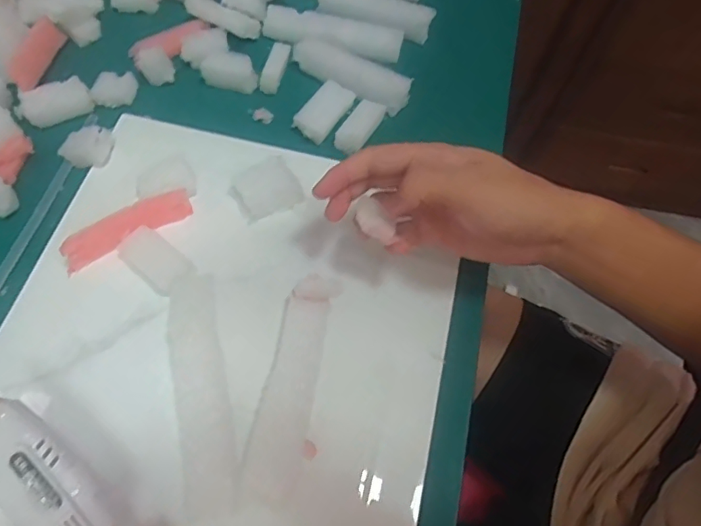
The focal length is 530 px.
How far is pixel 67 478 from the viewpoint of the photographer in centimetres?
23.9

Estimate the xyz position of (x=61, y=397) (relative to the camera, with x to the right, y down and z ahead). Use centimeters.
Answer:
(-18.6, 8.7, 32.9)

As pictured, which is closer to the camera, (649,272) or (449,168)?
(449,168)

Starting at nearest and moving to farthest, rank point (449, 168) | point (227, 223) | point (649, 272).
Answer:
point (449, 168)
point (649, 272)
point (227, 223)

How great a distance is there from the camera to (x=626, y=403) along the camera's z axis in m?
0.47

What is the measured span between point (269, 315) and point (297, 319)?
0.02m

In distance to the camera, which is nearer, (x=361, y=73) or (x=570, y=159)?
(x=361, y=73)

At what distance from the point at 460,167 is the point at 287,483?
21.5cm

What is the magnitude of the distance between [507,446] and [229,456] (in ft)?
1.27

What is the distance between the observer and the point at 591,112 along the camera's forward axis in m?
1.12

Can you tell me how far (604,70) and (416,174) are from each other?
91.7 cm

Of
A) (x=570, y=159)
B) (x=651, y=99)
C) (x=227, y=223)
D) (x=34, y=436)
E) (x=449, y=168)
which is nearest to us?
(x=34, y=436)

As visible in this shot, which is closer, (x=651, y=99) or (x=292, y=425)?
(x=292, y=425)

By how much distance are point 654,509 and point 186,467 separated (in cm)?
34.0

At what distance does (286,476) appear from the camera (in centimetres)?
32.1

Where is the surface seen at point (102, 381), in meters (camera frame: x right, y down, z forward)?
(-0.165, 0.079, 0.340)

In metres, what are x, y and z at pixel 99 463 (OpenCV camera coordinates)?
(-0.154, 0.123, 0.315)

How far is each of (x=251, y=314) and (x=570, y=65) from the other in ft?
3.12

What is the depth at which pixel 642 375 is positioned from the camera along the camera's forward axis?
49.4cm

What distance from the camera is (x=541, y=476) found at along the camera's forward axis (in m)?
0.59

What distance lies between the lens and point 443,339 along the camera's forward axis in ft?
1.19

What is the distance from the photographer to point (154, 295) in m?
0.37

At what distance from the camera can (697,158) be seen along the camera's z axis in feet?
3.84
